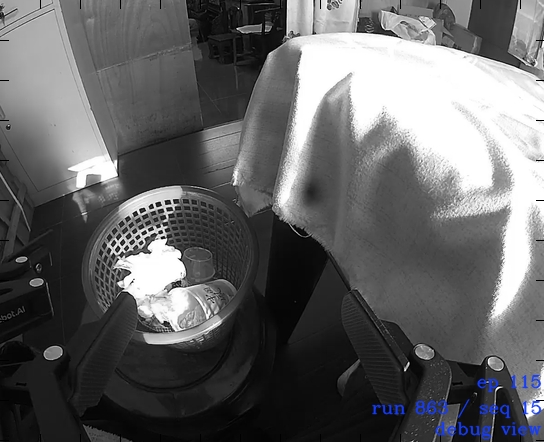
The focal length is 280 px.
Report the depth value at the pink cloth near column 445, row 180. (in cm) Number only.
10.2
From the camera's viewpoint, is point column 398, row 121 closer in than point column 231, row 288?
Yes.
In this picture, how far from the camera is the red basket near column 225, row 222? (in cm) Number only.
35.5
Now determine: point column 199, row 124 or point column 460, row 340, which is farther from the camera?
point column 199, row 124
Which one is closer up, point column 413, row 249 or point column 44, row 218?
point column 413, row 249
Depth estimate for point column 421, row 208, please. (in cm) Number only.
11.4
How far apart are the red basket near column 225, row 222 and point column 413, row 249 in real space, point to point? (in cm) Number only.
26.7
